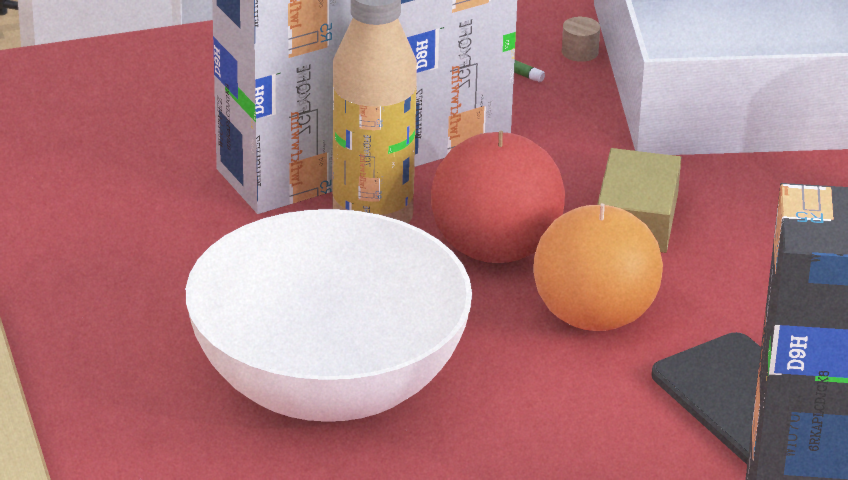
From the look of it, the bottle located at [374, 113] is 1.64 meters from the camera.
In this photo, of the surface at [553, 312] and the cylinder located at [580, 39], the more distant one is the cylinder located at [580, 39].
The straight-line distance between the surface at [601, 19] and the bottle located at [374, 113] is 0.31 meters.
As for the bowl located at [328, 311] and the surface at [601, 19], the farther away is the surface at [601, 19].
In the real scene, the bowl located at [328, 311] and the block located at [643, 188] are separated by 0.22 meters, point to point.
The surface at [228, 469] lies at roughly 1.51 meters from the camera.
The real-world distance between the surface at [228, 469] and the cylinder located at [580, 39] is approximately 0.48 meters.
The camera's distance to the block located at [643, 188] comes out to 1.69 meters.
